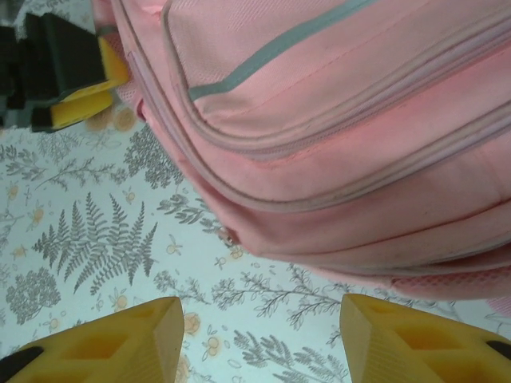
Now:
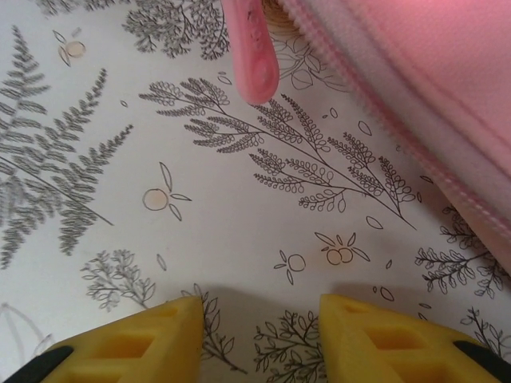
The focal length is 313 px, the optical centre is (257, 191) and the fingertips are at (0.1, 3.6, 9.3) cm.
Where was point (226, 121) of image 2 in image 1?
[189, 210]
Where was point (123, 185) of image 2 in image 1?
[159, 246]
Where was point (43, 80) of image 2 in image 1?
[124, 213]
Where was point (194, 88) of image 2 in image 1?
[175, 199]
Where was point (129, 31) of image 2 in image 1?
[147, 181]
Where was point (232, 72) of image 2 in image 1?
[187, 187]
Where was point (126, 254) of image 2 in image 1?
[165, 271]
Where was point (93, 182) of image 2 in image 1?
[149, 248]
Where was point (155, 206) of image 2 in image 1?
[171, 251]
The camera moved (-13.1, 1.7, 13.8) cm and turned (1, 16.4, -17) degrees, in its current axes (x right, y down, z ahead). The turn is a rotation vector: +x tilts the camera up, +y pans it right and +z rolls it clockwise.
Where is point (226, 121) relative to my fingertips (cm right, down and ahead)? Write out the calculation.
In image 1: (189, 210)
Lens distortion: small
With the camera's turn undone = (189, 210) rotated by (-1, -16.4, 17) degrees = (83, 181)
Shift in x = 83 - 226 = -143 px
Pixels from centre = 83 - 257 = -174 px
Depth = (focal length × move right - pixels from centre × move ahead) / shift = (313 × (-13.1) - (-174) × 13.8) / (-143) = (-4100.3 - (-2401.2)) / (-143) = -1699.1 / (-143) = 11.9 cm
Right of the camera = (x - centre x) × depth / focal length = (226 - 257) × 11.9 / 313 = -1.2 cm
Down from the camera = (y - centre y) × depth / focal length = (121 - 191) × 11.9 / 313 = -2.7 cm
From the fingertips = (right, down, depth) - fingertips = (-1.2, -2.7, 11.9) - (0.1, 3.6, 9.3) = (-1.3, -6.3, 2.6) cm
Between the fingers? no
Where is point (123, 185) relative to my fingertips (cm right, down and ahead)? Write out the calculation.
In image 1: (159, 246)
Lens distortion: small
With the camera's turn undone = (159, 246) rotated by (-1, -16.4, 17) degrees = (33, 210)
Shift in x = 33 - 123 = -90 px
Pixels from centre = 33 - 257 = -224 px
Depth = (focal length × move right - pixels from centre × move ahead) / shift = (313 × (-13.1) - (-224) × 13.8) / (-90) = (-4100.3 - (-3091.2)) / (-90) = -1009.1 / (-90) = 11.2 cm
Right of the camera = (x - centre x) × depth / focal length = (123 - 257) × 11.2 / 313 = -4.8 cm
Down from the camera = (y - centre y) × depth / focal length = (185 - 191) × 11.2 / 313 = -0.2 cm
From the fingertips = (right, down, depth) - fingertips = (-4.8, -0.2, 11.2) - (0.1, 3.6, 9.3) = (-4.9, -3.8, 1.9) cm
Between the fingers? no
